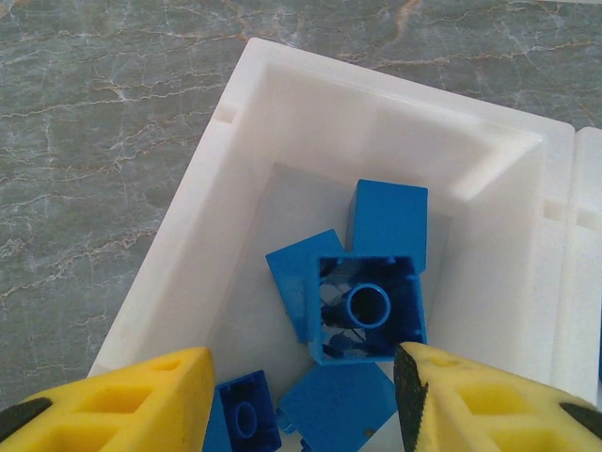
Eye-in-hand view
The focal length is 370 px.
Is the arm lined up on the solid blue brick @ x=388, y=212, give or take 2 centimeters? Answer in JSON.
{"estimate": false}
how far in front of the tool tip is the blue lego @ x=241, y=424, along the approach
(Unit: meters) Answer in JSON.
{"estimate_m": 0.025}
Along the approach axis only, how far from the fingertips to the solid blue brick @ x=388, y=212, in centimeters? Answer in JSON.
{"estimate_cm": 8.1}
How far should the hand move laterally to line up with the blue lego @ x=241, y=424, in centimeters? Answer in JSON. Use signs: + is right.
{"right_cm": -2.3}
